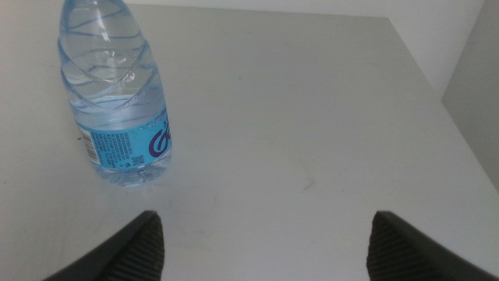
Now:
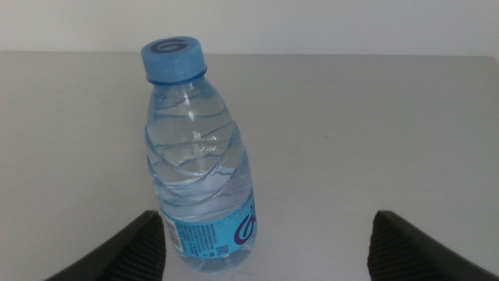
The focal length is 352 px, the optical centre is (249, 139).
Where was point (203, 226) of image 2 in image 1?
[118, 135]
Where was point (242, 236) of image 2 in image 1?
[157, 149]
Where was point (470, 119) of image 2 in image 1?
[362, 66]
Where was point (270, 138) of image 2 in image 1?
[189, 79]
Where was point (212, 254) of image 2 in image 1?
[128, 164]
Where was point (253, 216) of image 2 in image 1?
[166, 133]
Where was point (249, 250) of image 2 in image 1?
[164, 168]
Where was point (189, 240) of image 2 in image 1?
[105, 150]
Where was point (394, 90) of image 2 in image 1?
[302, 42]
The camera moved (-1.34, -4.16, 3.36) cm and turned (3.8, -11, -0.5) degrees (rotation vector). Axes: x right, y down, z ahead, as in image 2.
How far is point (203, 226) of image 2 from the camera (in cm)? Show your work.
Same point in image 1: (118, 135)
Lens distortion: small
Without the rotation = (118, 135) rotated by (-3.8, 11, 0.5) degrees = (190, 157)
Shift in y = 157 - 226 = -69 px
Pixels from centre = 157 - 139 = 18 px
Depth = (focal length × move down - pixels from centre × move ahead) / shift = (352 × (-4.16) - 18 × 3.36) / (-69) = (-1464.32 - 60.48) / (-69) = -1524.8 / (-69) = 22.1 cm
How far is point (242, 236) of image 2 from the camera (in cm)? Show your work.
Same point in image 1: (157, 149)
Lens distortion: small
Without the rotation = (157, 149) rotated by (-3.8, 11, 0.5) degrees = (226, 171)
Shift in y = 171 - 236 = -65 px
Pixels from centre = 171 - 139 = 32 px
Depth = (focal length × move down - pixels from centre × move ahead) / shift = (352 × (-4.16) - 32 × 3.36) / (-65) = (-1464.32 - 107.52) / (-65) = -1571.84 / (-65) = 24.2 cm
